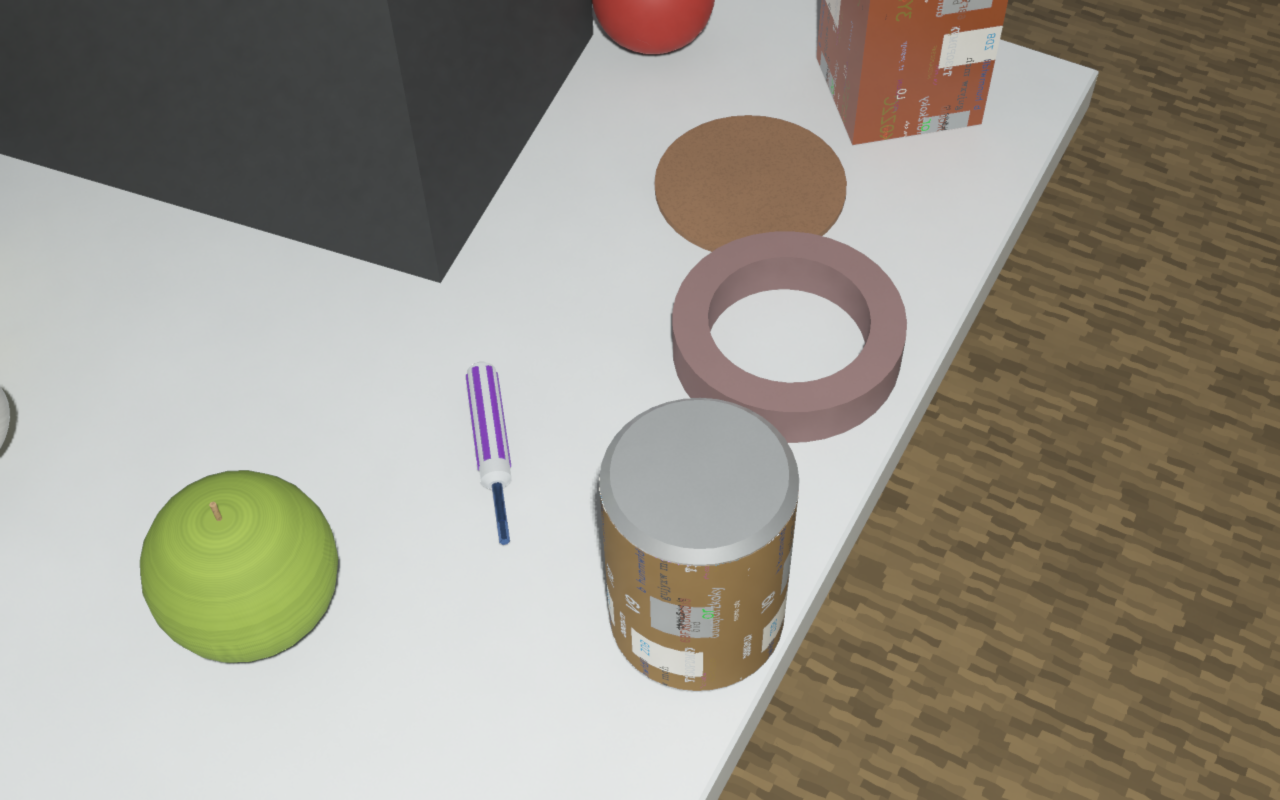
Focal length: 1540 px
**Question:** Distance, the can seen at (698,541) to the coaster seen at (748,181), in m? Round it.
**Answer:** 0.30 m

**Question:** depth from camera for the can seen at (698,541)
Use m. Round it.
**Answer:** 0.55 m

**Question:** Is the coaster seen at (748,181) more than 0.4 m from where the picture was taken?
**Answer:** yes

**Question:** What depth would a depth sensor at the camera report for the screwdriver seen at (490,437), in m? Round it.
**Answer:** 0.70 m

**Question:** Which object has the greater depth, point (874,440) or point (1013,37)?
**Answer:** point (1013,37)

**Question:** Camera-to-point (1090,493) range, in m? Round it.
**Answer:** 1.76 m

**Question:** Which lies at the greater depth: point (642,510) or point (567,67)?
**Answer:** point (567,67)

